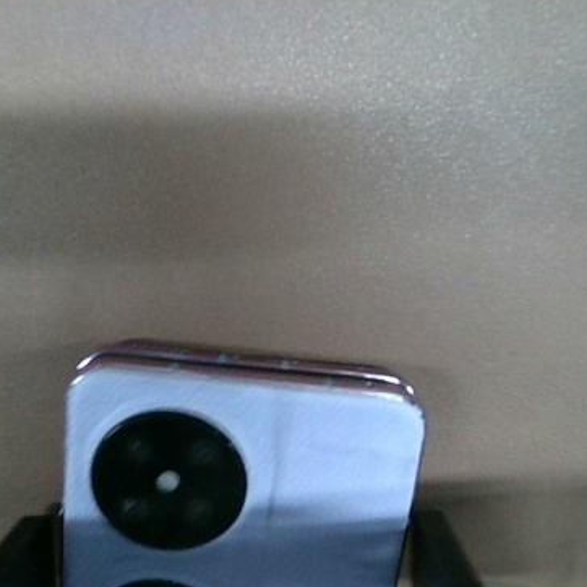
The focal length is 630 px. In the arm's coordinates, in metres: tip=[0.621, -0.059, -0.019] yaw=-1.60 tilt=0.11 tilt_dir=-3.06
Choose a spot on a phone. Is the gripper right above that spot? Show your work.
Phone: at (240, 485)
Going straight down, the gripper lands at: (233, 526)
Offset right in the image ≈ 0.003 m
Offset up in the image ≈ 0.027 m
Image right, in the arm's axes = (cos(yaw), sin(yaw)) = (cos(-1.60), sin(-1.60)) = (-0.029, -1.000)
Image up, in the arm's axes = (-sin(yaw), cos(yaw)) = (1.000, -0.029)
Move = offset right · image right + offset up · image up = 0.003 · (-0.029, -1.000) + 0.027 · (1.000, -0.029) = (0.027, -0.004) m
Target = tip + move = (0.621, -0.059) + (0.027, -0.004) = (0.648, -0.063) m
Distance to move = √(0.027² + (-0.004)²) = 0.027 m
Lined up (within 0.02 m)? 0.027 ≥ 0.02, so no
